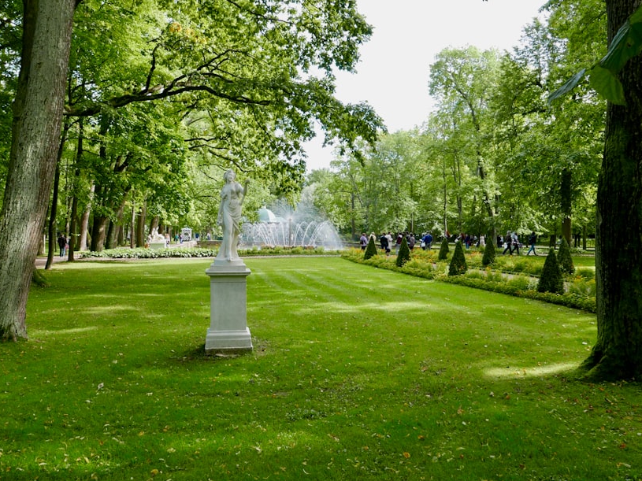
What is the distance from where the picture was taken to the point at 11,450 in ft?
12.8

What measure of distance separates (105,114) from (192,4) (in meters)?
4.13

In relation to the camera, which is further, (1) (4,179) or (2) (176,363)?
(1) (4,179)

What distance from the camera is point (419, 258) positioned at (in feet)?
76.7

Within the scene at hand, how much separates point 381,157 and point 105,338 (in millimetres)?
43419

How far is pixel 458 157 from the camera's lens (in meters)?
37.2

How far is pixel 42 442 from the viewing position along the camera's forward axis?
406 centimetres

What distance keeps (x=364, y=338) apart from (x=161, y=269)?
16041mm

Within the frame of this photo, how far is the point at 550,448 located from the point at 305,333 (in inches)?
204

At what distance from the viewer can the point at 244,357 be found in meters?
6.92

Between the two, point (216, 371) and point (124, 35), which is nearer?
point (216, 371)

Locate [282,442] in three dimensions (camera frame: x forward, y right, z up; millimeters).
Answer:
(4043, -346, -1826)

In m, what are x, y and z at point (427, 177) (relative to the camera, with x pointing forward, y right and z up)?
(46.23, 10.95, 6.47)

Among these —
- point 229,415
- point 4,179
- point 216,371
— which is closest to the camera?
point 229,415

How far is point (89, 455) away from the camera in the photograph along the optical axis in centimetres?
384

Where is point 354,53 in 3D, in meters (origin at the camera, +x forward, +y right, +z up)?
(12.08, 0.89, 4.98)

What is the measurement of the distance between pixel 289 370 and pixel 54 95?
585cm

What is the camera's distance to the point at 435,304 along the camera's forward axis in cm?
1162

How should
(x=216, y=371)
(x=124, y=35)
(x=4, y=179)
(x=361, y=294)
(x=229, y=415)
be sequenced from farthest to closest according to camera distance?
(x=4, y=179) > (x=124, y=35) > (x=361, y=294) > (x=216, y=371) > (x=229, y=415)

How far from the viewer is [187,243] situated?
47.8 meters

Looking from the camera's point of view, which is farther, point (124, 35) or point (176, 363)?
point (124, 35)

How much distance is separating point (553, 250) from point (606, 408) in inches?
355

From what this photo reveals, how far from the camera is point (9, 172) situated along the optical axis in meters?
7.61
